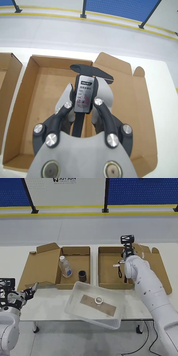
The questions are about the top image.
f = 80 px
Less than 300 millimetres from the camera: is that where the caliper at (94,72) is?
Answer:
Yes.
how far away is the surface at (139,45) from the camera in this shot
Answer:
1659 millimetres.
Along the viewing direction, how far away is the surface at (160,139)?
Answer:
310 millimetres.
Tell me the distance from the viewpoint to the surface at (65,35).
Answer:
1404 millimetres.
